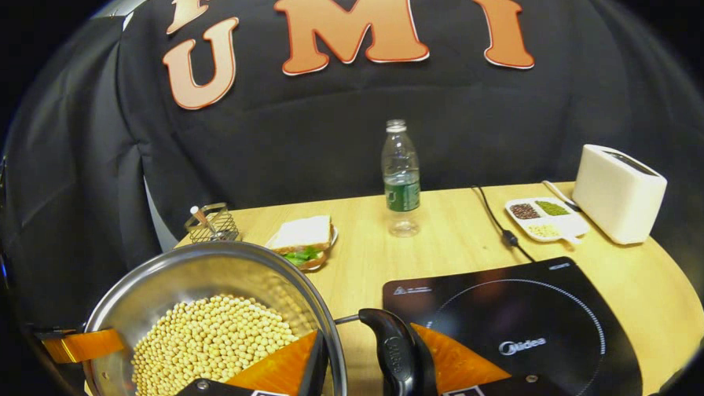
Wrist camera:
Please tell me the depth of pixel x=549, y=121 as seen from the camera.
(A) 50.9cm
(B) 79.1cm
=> (A) 50.9cm
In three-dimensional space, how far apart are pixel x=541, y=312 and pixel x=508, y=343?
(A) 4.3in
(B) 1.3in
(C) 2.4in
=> (C) 2.4in
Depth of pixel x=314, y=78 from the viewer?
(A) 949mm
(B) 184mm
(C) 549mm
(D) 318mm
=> (C) 549mm
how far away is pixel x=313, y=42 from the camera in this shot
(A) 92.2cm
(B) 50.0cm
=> (B) 50.0cm
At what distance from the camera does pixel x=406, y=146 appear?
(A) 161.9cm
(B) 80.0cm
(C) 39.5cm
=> (C) 39.5cm
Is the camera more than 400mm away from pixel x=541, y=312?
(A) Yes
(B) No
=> (B) No
